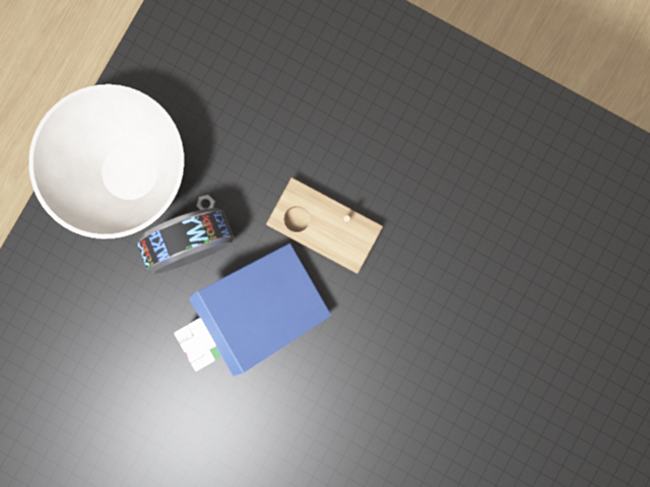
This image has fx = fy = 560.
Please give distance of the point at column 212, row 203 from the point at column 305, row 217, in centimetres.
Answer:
About 9.4 cm
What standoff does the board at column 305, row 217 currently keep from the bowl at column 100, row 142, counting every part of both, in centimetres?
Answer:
About 9.2 cm
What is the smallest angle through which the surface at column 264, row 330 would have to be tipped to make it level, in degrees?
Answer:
About 33°
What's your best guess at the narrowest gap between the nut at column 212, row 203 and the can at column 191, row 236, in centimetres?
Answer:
About 0.7 cm
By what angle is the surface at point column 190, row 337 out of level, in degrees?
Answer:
About 0°
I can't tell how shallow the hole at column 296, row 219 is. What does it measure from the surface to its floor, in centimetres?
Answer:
About 1.7 cm
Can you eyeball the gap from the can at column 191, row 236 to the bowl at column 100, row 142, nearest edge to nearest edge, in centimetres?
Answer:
About 0.5 cm
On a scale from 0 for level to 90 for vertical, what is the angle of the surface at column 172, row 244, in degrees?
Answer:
About 5°
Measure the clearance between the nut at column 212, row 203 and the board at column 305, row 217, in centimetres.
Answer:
About 5.8 cm
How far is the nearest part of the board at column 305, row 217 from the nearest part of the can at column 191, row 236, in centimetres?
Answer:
About 3.5 cm
